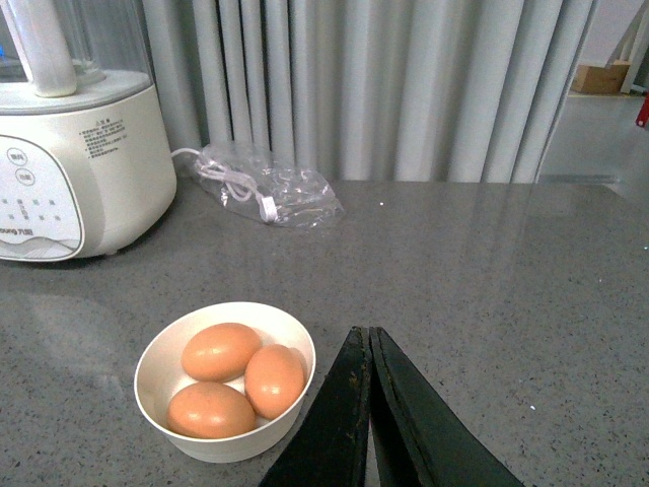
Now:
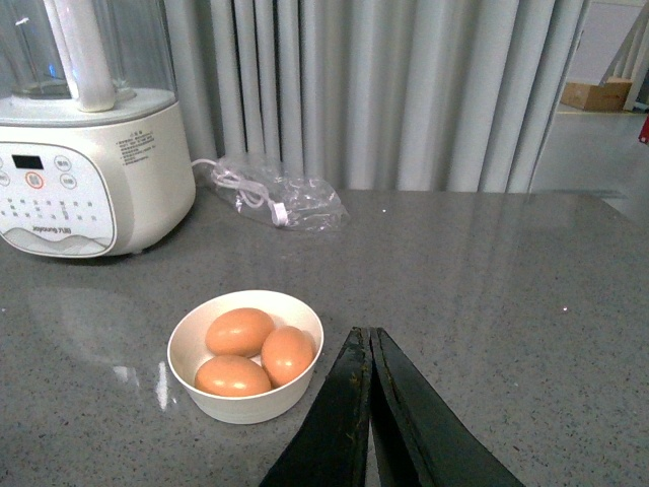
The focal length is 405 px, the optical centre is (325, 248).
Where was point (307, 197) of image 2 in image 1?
[298, 190]
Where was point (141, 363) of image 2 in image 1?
[109, 387]
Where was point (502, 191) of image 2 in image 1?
[507, 181]
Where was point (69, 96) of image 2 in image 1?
[24, 79]
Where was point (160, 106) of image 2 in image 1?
[131, 90]
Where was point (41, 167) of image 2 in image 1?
out of view
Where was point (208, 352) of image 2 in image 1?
[184, 377]
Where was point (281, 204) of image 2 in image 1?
[270, 198]
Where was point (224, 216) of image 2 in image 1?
[209, 211]
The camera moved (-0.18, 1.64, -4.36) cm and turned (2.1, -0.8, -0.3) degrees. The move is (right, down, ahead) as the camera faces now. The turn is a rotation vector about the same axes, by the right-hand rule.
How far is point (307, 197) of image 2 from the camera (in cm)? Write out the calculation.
Same point in image 1: (298, 190)
Lens distortion: small
Without the rotation = (298, 190) rotated by (-2.1, 0.8, 0.3) degrees = (304, 205)
Shift in y = 205 - 197 = 8 px, too small to triangulate
Estimated depth ≈ 57.6 cm
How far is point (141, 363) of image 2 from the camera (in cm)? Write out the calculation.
Same point in image 1: (109, 387)
Lens distortion: small
Without the rotation = (109, 387) rotated by (-2.1, 0.8, 0.3) degrees = (113, 402)
Shift in y = 402 - 363 = 39 px
Pixels from centre = 402 - 248 = 154 px
Depth = (focal length · move down - pixels from centre · move ahead) / shift = (405 · 1.64 - 154 · (-4.36)) / 39 = (664.2 - (-671.44)) / 39 = 1335.64 / 39 = 34.2 cm
